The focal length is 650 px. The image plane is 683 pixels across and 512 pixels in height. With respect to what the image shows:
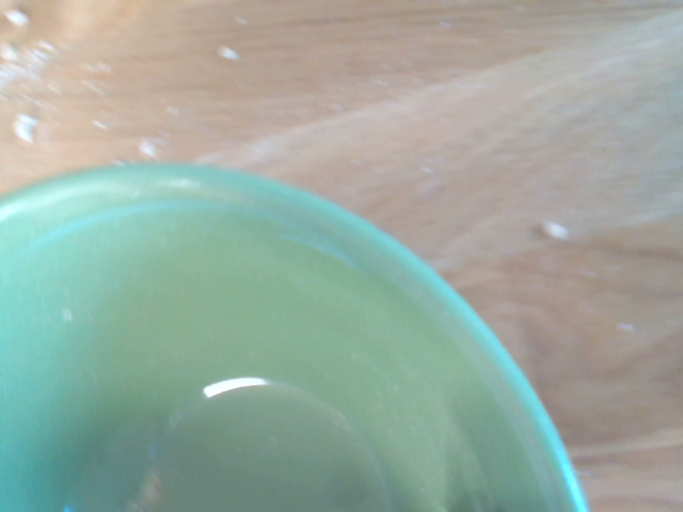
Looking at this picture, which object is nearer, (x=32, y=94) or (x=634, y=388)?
(x=634, y=388)

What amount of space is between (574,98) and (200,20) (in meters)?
0.109

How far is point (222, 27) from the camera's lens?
19.1cm

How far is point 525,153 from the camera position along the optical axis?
16.6 cm

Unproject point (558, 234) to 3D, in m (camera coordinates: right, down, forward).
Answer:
(0.054, -0.004, 0.163)

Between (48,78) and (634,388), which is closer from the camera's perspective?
(634,388)

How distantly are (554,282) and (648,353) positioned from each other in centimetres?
2.7

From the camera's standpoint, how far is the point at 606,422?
0.157 metres

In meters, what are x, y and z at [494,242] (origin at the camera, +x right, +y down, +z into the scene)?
(0.039, -0.002, 0.166)

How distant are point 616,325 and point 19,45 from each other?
19.4 cm

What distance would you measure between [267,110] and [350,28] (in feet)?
0.107

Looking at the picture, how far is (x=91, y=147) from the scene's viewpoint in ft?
0.644

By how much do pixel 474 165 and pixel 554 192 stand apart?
21 mm

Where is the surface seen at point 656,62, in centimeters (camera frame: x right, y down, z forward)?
(7.7, -4.6, 16.0)

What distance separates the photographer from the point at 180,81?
7.57 inches

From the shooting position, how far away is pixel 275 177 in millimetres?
182

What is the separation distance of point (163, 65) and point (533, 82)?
0.348 feet

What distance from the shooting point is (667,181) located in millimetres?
158

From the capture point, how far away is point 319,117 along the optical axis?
18.1cm

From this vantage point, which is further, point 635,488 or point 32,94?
point 32,94

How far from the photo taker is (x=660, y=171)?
0.519 ft
